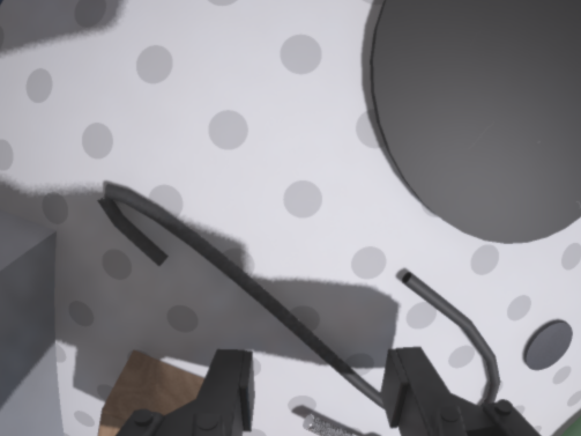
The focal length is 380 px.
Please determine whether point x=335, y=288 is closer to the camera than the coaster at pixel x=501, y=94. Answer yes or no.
No
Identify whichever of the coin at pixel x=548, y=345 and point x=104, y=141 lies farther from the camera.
coin at pixel x=548, y=345
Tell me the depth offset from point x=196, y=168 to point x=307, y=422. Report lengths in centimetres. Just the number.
2.1
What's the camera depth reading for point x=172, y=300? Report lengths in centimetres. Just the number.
11.0
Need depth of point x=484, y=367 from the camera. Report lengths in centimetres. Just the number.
11.9
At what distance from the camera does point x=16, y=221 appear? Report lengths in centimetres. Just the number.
9.7
